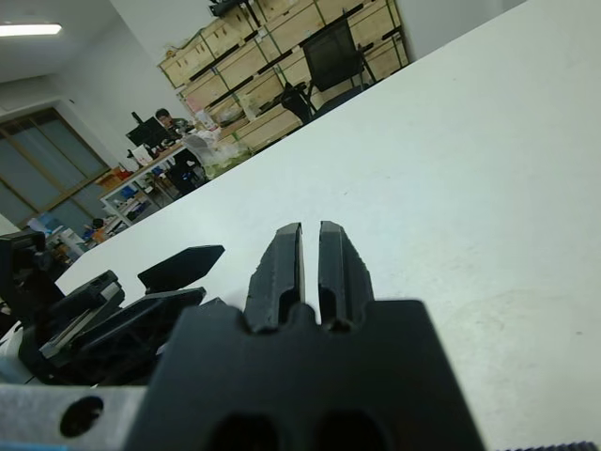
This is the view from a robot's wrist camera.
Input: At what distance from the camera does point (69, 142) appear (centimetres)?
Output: 463.2 centimetres
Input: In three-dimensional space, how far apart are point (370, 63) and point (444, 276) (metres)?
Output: 2.802 metres
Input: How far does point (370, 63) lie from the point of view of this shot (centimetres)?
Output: 243.7 centimetres
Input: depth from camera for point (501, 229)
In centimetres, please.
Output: 17.1 centimetres
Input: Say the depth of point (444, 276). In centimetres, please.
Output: 16.7 centimetres
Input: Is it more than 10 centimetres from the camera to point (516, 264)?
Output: yes
